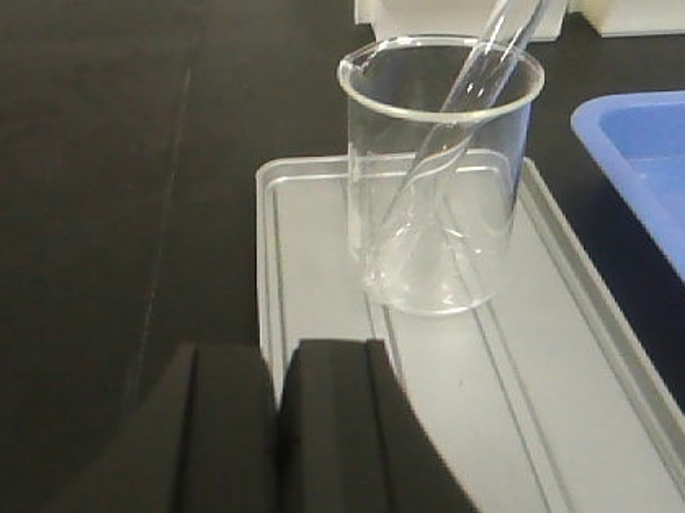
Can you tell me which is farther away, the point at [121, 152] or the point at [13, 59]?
point at [13, 59]
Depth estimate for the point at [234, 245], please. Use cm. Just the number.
38.5
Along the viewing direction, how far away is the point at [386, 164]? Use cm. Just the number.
30.6
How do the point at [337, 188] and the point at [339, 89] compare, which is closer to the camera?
point at [337, 188]
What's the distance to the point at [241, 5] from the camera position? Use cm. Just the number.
64.9
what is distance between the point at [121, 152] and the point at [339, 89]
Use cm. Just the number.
15.1
